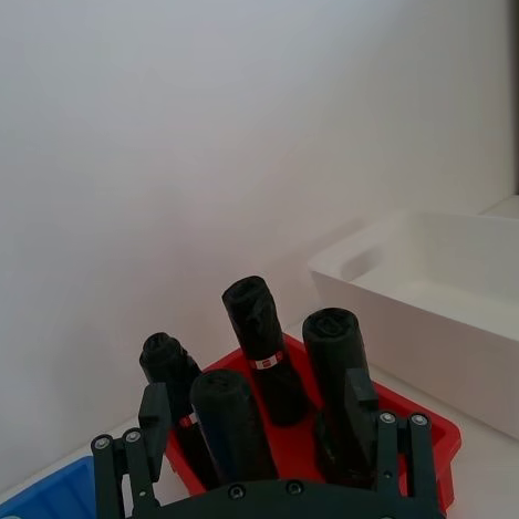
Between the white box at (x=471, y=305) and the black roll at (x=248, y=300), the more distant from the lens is the white box.
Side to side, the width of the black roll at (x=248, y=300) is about 3.8 centimetres.
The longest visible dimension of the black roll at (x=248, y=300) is 15.8 centimetres.
